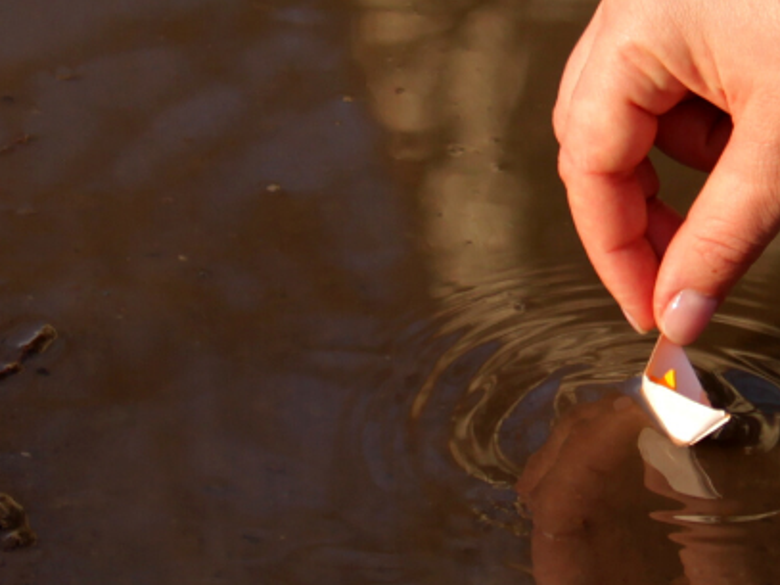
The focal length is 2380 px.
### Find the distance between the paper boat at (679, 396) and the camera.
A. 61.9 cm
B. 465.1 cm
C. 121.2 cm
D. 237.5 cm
A

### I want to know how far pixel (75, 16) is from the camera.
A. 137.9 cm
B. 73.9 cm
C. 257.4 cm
B

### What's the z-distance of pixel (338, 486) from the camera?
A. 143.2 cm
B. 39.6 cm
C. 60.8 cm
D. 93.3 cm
C

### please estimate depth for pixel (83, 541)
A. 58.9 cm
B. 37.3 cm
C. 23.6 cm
A

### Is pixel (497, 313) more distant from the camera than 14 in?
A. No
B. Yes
B

